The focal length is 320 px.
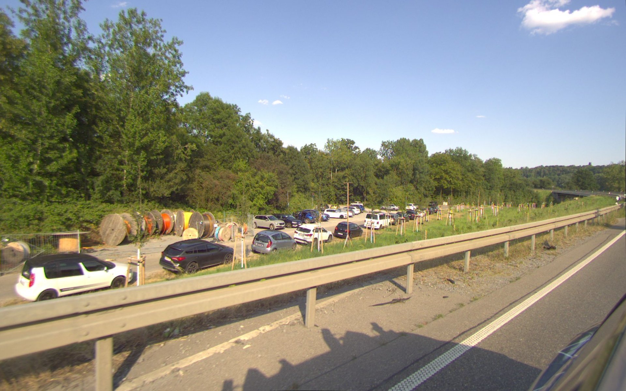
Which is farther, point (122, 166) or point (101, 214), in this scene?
point (122, 166)

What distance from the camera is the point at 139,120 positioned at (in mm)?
27283

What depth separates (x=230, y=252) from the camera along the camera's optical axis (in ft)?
64.6

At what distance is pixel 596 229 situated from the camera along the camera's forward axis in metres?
12.8

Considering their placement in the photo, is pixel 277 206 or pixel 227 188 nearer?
pixel 227 188

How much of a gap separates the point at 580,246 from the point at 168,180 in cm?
3151

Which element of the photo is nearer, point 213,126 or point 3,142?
point 3,142

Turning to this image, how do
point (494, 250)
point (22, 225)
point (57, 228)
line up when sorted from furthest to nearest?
1. point (57, 228)
2. point (22, 225)
3. point (494, 250)

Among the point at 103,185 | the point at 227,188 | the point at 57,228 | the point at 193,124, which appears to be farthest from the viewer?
the point at 193,124

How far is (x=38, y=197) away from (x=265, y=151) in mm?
37395

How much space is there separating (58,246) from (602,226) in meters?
31.7

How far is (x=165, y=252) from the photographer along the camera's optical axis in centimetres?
1720

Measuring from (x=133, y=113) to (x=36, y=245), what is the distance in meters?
12.4

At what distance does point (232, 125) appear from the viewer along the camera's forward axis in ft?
159

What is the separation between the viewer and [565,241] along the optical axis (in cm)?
983

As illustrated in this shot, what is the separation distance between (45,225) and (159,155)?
1068 cm

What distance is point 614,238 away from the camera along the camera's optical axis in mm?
10999

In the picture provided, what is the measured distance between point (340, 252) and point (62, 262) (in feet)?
47.5

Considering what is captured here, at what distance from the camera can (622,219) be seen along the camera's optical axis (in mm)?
18173

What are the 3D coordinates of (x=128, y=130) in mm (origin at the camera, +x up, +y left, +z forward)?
(5004, 15257, 27435)

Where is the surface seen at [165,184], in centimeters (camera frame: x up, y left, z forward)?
(69, 1373, 3109)

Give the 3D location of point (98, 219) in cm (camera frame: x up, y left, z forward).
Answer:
(-212, 1678, 2585)

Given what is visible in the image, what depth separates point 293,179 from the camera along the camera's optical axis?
186ft
